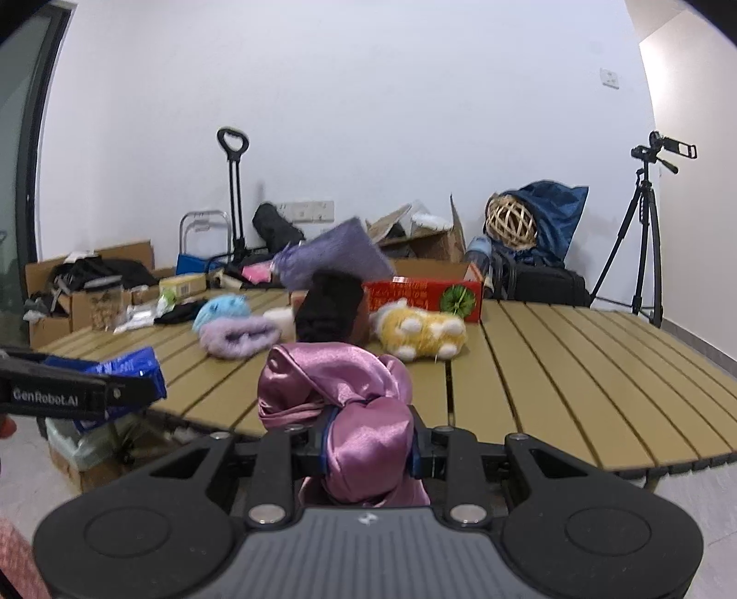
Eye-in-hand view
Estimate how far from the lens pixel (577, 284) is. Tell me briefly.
Around 84.5 centimetres.

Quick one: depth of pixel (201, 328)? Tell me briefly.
Approximately 40.6 centimetres.

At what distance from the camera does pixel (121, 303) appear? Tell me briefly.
About 55.4 centimetres from the camera.

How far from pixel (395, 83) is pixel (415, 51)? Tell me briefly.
Estimated: 18.1 centimetres.

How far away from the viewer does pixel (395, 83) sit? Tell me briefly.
Roughly 109.0 centimetres.

